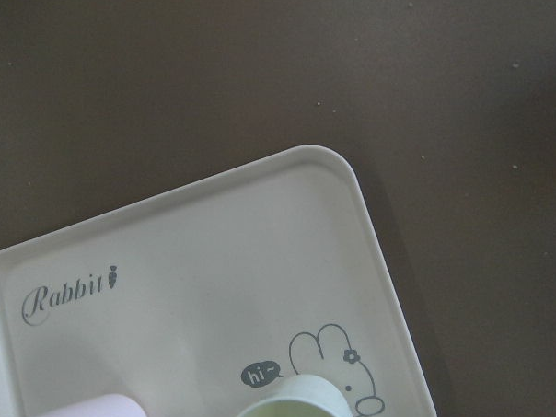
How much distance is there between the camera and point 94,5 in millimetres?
354

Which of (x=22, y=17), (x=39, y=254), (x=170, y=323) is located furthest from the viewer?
(x=22, y=17)

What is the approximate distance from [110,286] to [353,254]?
183mm

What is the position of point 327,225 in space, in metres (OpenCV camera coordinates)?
(0.034, 0.012, 0.297)

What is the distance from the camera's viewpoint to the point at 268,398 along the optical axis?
0.916 ft

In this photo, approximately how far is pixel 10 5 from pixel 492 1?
392mm

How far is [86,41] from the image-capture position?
35.1 cm

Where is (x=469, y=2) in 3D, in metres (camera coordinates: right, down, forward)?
(0.135, -0.145, 0.299)

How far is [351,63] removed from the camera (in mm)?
309

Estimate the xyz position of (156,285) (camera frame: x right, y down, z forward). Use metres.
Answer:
(-0.090, 0.057, 0.315)

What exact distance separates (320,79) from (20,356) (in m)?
0.312

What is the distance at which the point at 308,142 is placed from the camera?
0.308m

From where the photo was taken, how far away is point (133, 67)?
340mm

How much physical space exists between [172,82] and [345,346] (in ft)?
0.771

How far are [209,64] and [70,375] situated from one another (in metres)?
0.258

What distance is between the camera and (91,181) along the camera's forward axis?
1.101 ft

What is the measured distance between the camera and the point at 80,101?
346 millimetres

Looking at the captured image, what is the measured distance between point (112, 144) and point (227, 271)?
138mm

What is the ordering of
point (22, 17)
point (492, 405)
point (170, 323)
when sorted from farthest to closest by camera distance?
point (22, 17), point (170, 323), point (492, 405)

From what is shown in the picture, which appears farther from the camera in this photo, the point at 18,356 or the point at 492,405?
the point at 18,356

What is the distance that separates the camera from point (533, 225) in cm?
27.5

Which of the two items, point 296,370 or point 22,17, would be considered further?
point 22,17

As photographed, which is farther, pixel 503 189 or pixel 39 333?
pixel 39 333
